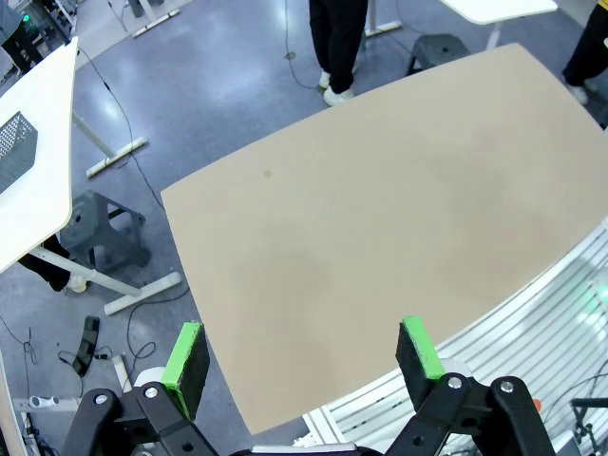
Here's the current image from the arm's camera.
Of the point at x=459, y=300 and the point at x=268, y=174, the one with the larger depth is the point at x=268, y=174.
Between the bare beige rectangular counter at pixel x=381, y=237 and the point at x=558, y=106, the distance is 69.3 cm.
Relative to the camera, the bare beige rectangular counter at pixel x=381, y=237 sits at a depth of 69.2 cm.
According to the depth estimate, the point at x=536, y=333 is 68.8 cm from the camera.
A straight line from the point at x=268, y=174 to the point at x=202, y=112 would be 157.9 cm long.
